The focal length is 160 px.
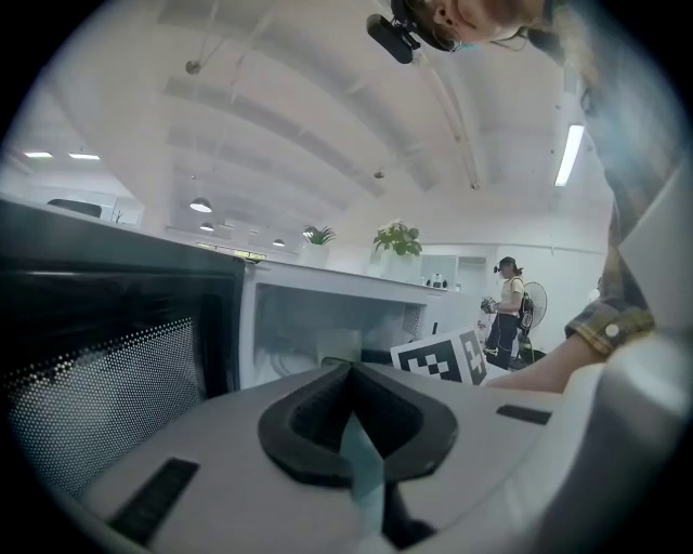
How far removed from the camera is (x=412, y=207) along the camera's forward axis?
375.6 cm

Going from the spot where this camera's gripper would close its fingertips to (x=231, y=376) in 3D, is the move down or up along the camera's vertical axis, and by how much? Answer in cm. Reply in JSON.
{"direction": "down", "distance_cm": 6.8}

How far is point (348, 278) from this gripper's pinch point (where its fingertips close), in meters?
0.131

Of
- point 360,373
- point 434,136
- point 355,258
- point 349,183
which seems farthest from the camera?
point 355,258

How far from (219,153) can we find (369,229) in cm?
439.7

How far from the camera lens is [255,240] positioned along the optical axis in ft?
17.968

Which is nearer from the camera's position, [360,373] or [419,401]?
[419,401]

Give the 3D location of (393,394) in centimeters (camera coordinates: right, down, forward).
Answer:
(2.0, 5.2, 6.3)

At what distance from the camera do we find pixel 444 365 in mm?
121

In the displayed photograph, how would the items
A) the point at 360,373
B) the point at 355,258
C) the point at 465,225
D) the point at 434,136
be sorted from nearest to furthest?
the point at 360,373 → the point at 434,136 → the point at 465,225 → the point at 355,258

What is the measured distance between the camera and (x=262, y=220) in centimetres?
540.5

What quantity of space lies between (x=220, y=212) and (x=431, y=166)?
647.2 centimetres

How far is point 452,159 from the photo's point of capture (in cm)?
237.8

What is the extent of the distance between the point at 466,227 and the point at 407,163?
5.996 feet

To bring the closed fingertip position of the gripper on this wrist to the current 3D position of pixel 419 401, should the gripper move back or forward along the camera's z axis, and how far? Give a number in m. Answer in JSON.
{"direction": "back", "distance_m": 0.057}

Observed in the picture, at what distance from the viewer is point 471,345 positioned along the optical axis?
130 mm

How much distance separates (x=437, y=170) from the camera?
280.5cm

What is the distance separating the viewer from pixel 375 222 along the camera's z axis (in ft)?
14.480

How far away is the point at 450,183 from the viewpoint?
9.942 feet

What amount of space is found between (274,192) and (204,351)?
5.384 m

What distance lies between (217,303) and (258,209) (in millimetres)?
6235

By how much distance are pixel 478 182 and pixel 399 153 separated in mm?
1724

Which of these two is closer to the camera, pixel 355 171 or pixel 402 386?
pixel 402 386

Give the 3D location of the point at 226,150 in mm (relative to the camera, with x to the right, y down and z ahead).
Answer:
(-2834, -2959, 2677)

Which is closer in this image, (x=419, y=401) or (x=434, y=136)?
(x=419, y=401)

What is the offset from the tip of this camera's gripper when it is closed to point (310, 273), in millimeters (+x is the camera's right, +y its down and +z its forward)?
(-60, -60, 105)

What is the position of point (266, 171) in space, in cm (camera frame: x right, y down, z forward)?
(-211.4, -275.3, 350.8)
